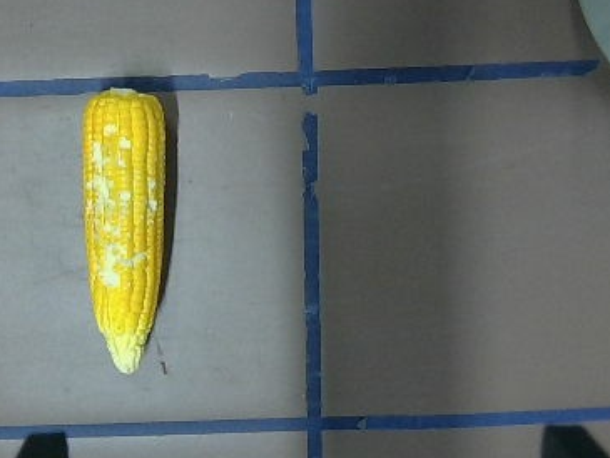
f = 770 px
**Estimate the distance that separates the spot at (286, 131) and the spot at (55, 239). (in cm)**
17 cm.

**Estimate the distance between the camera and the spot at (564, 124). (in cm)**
51 cm.

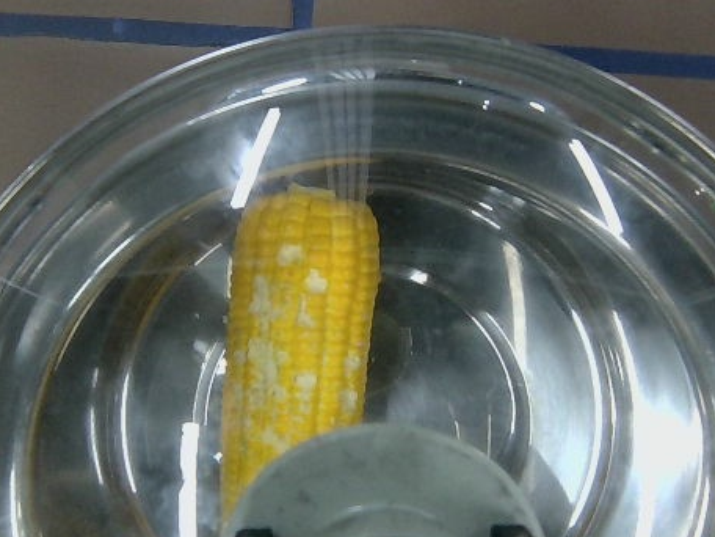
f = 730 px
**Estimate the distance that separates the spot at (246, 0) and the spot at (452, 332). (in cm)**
16 cm.

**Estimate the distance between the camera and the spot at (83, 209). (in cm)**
19 cm.

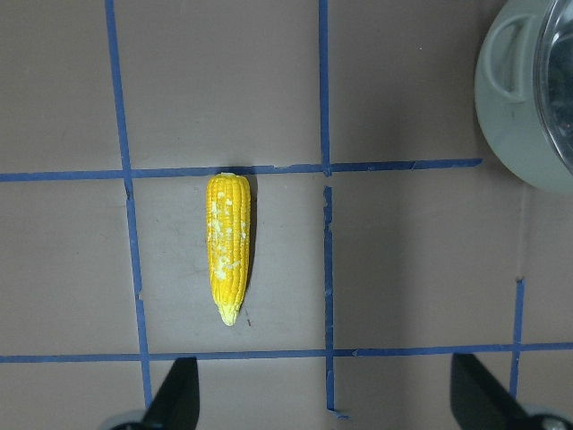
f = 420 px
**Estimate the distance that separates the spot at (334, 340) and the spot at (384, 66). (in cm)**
34 cm.

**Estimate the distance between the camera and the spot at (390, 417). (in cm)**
55 cm.

